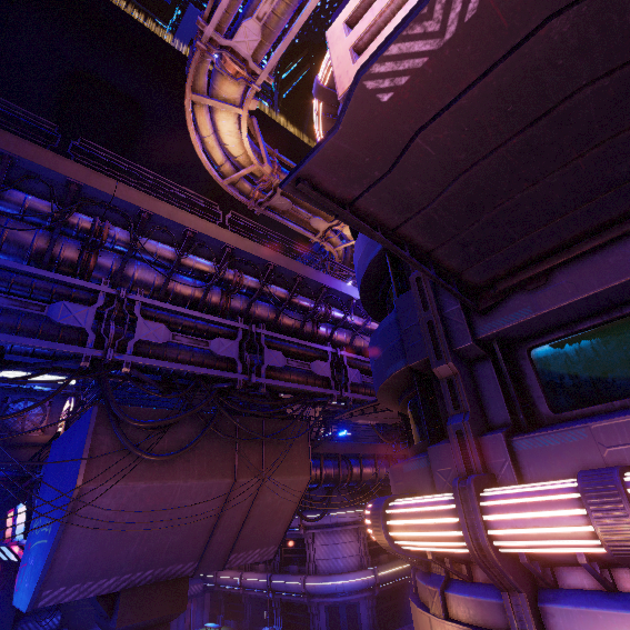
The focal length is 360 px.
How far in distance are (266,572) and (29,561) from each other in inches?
1000

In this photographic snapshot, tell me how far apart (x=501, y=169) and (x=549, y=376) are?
3.67 meters

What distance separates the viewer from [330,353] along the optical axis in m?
17.7

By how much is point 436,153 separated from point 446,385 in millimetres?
3999

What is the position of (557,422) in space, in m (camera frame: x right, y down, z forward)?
(3.75, 1.66, 5.39)

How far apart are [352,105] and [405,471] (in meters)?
6.40

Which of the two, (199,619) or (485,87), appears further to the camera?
(199,619)

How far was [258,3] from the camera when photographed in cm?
1184

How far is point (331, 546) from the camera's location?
30.4 meters

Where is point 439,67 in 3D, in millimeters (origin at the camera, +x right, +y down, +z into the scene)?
(1073, -2132, 2971)

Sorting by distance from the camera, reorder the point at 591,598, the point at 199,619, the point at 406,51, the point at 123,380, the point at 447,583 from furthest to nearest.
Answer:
the point at 199,619 > the point at 123,380 > the point at 447,583 > the point at 591,598 > the point at 406,51

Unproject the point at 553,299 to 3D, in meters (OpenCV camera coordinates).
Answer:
(3.72, -0.25, 5.38)

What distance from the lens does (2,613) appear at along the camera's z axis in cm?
2961

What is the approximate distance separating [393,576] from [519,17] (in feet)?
124

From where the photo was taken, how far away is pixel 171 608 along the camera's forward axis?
49.8 feet

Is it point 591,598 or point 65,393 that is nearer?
point 591,598

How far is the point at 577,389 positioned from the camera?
546 centimetres

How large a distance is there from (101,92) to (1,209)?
58.0 metres

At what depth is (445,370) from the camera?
6234 millimetres

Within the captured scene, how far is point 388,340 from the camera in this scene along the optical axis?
25.8ft

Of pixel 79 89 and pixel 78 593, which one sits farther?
pixel 79 89

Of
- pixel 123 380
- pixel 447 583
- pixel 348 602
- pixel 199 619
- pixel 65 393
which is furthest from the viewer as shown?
pixel 65 393

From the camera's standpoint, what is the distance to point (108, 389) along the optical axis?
11.3 m
